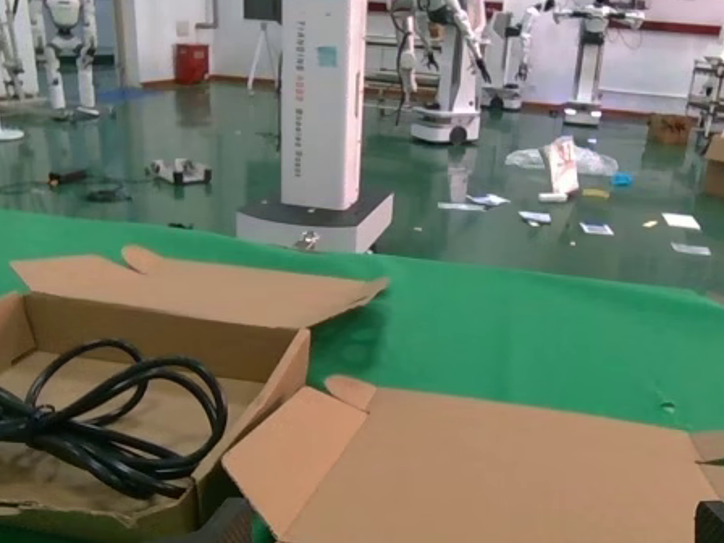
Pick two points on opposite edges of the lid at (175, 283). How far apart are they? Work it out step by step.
Actual size ≈ 31.2 cm
Edges: (13, 262), (356, 307)
Size in pixels = sqrt((356 - 13)^2 + (307 - 262)^2) = 346 px
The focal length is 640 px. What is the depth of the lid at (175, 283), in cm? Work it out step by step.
Distance from the camera = focal length * actual size / size in pixels = 640 * 31.2 / 346 = 57.7 cm
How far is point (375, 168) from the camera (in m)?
4.619
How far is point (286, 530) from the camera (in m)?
0.297
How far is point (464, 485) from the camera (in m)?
0.367
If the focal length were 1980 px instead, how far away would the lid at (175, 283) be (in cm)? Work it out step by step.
Distance from the camera = focal length * actual size / size in pixels = 1980 * 31.2 / 346 = 178.5 cm
